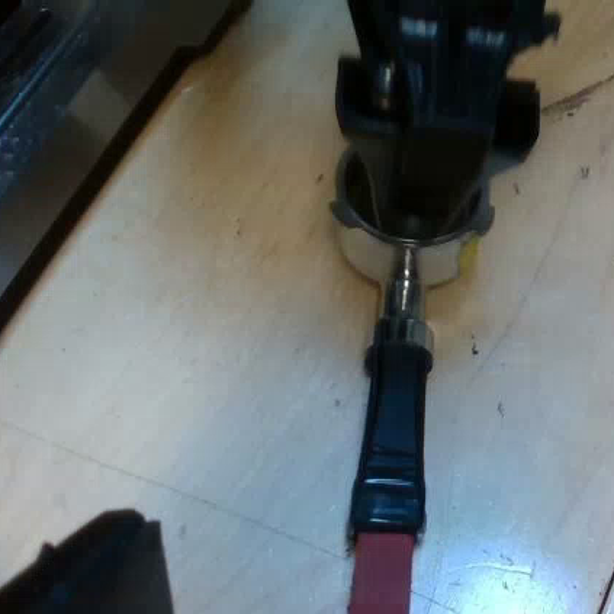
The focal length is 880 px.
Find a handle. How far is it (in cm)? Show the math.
Location: (388, 500)
Edges: (386, 532), (395, 339)
Size in the image = √((395 - 386)² + (532 - 339)²) = 193 px
Real size ≈ 7.1 cm
Depth = focal length · real size / size in the image = 880 · 7.1 / 193 = 32.4 cm
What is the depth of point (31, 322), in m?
0.353
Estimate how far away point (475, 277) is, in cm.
36.3
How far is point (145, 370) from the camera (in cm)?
34.5
